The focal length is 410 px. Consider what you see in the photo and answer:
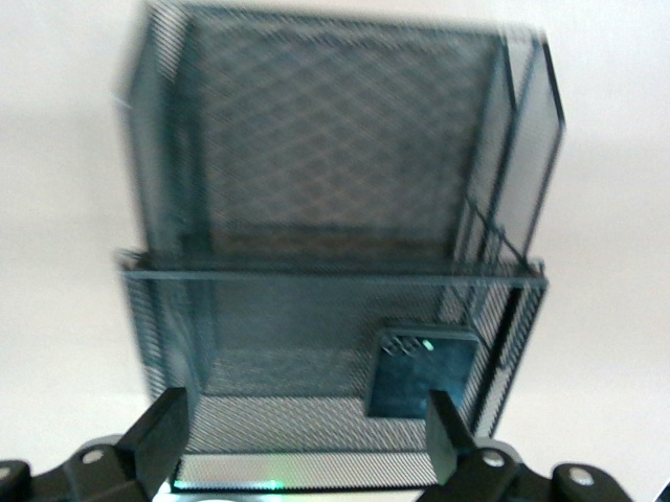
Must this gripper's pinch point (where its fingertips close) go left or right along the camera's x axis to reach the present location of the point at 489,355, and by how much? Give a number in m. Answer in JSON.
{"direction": "right", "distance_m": 0.125}

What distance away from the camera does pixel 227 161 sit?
0.347 m

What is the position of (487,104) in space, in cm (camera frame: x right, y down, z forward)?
(12.5, -12.4, 33.5)

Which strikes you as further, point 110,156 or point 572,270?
point 572,270

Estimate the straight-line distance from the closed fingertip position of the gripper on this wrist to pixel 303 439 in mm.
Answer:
202

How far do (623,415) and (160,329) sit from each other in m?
0.587

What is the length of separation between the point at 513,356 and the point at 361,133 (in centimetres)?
21.1

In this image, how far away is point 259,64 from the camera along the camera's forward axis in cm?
31.5

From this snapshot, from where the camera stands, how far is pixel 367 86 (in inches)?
12.87

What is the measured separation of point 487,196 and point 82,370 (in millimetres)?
454

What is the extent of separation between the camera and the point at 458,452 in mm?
113

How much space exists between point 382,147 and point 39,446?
536mm

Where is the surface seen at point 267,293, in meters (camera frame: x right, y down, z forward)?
(-0.071, 0.041, 0.409)

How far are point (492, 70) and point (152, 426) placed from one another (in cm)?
33.7

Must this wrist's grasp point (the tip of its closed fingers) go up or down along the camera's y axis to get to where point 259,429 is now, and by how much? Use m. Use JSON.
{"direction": "down", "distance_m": 0.090}

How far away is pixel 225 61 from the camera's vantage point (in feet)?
1.023

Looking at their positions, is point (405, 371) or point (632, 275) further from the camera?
point (632, 275)

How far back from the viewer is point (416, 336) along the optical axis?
274 mm

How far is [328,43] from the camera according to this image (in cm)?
31.1

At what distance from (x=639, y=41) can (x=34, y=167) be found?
513mm

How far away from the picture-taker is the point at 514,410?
515 mm

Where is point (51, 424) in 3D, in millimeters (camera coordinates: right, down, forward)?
(-338, 203, 474)

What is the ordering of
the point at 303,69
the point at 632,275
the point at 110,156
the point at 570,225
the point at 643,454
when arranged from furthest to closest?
the point at 643,454
the point at 632,275
the point at 570,225
the point at 110,156
the point at 303,69

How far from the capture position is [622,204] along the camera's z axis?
0.393 metres

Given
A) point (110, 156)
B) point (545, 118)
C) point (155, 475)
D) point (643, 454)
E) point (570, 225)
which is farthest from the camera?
point (643, 454)

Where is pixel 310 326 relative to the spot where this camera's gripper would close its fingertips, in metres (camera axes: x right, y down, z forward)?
(-0.018, 0.019, 0.267)
